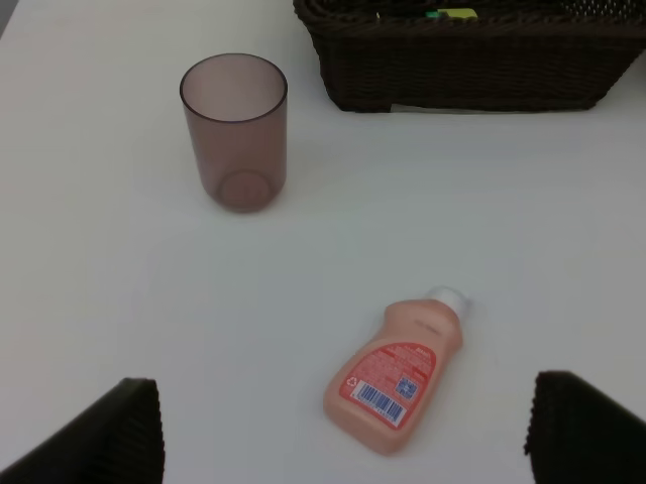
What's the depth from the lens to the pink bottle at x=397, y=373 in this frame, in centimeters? 36.2 centimeters
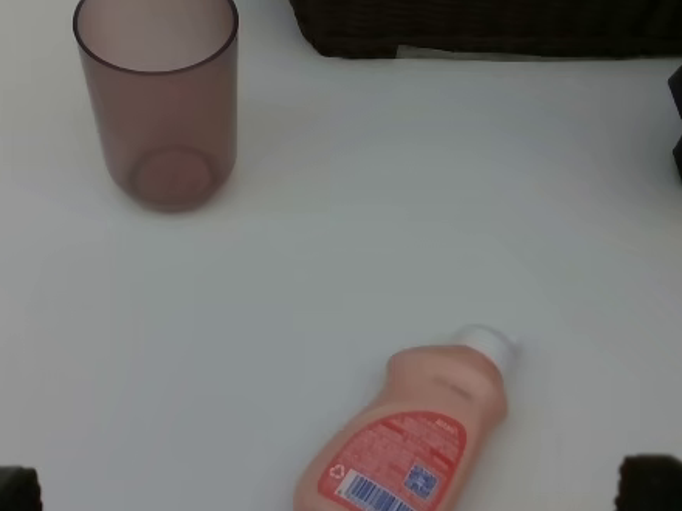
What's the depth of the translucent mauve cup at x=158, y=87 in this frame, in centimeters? 38.2 centimeters
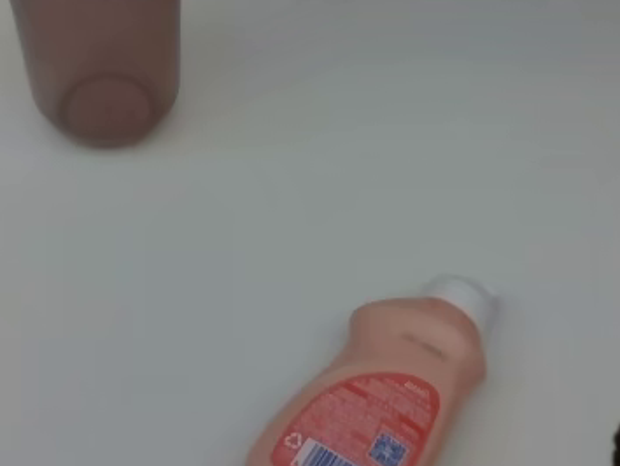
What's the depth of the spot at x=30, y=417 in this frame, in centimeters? 38.9 centimeters
